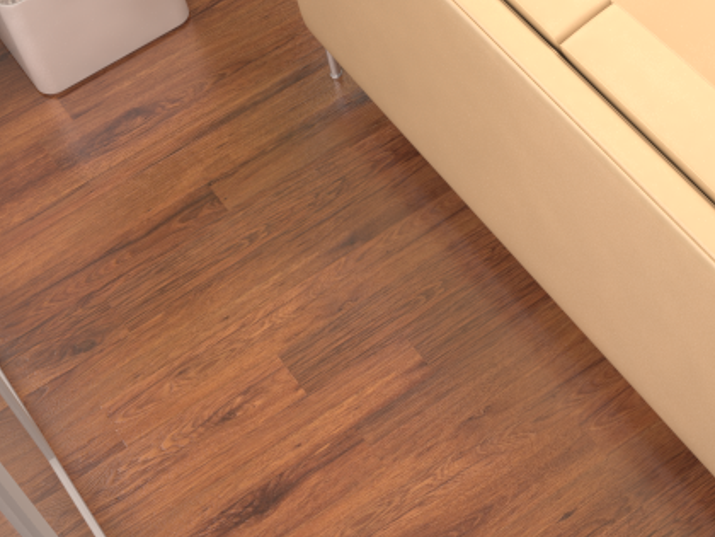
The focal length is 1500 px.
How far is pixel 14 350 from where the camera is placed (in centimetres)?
334

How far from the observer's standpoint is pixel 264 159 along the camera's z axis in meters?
3.54

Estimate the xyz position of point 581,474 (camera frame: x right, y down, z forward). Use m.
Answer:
(0.45, 0.41, 2.96)

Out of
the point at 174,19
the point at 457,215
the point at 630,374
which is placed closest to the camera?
the point at 630,374

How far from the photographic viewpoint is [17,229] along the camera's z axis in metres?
3.53

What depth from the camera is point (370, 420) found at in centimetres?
310

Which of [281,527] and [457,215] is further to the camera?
[457,215]

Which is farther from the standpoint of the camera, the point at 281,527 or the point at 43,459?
the point at 281,527

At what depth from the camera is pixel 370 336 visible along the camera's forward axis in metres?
3.22

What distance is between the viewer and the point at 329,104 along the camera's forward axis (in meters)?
3.61

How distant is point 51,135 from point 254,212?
576 millimetres

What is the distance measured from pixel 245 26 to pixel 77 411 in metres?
1.11

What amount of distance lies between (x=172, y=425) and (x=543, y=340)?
0.80m

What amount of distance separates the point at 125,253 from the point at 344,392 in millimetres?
649

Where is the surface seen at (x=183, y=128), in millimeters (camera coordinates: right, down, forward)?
(-412, -329, 3634)

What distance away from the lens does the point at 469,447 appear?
3.03 meters

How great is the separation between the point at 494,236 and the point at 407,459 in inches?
22.7

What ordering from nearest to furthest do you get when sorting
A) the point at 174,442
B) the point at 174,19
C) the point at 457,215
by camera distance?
the point at 174,442 < the point at 457,215 < the point at 174,19

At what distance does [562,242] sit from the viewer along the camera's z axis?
2765 millimetres

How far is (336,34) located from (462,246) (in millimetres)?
535

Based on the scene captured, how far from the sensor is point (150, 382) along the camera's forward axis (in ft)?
10.6

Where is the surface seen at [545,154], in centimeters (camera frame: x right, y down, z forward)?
(33, -20, 260)
